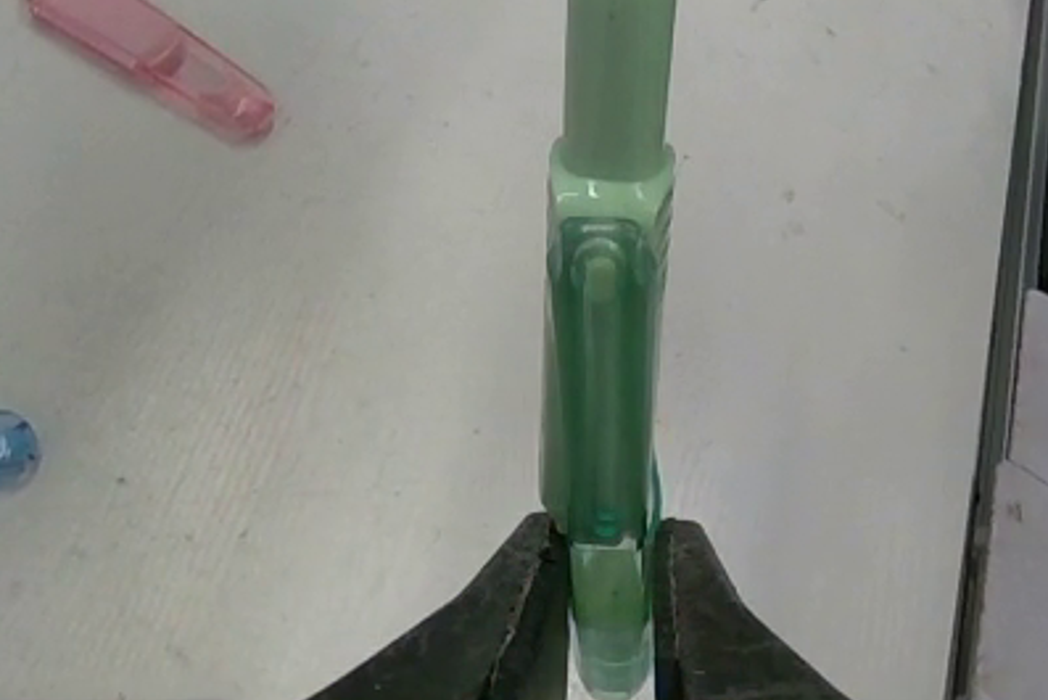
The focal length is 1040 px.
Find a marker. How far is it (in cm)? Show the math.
Position in the image: (613, 315)
Edges: (549, 242), (667, 244)
Size in the image = sqrt((667 - 549)^2 + (244 - 242)^2) = 118 px
True size ≈ 1.2 cm
Depth = focal length * true size / size in the image = 1040 * 1.2 / 118 = 10.6 cm
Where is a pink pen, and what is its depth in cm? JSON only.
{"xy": [120, 27], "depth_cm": 35.0}
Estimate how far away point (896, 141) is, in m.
0.480
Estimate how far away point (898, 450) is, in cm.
42.0
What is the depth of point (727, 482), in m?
0.387
